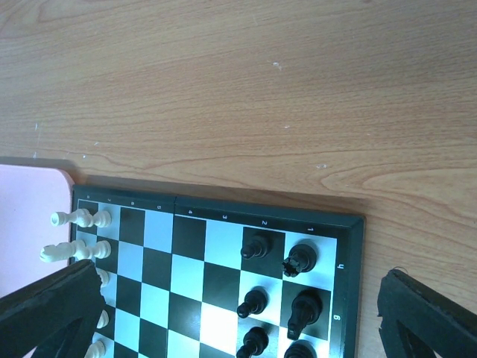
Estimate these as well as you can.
Prompt: how wide the pawn seen at [254, 305] is? Reply in plain English.
Response: 14 millimetres wide.

Prompt: Which has the lower depth value, the board or the pawn seen at [254, 305]? Reply in plain English.
Response: The pawn is closest.

Prompt: What's the z-distance of the pink tray from the camera? Reply in plain English.
Response: Around 363 millimetres.

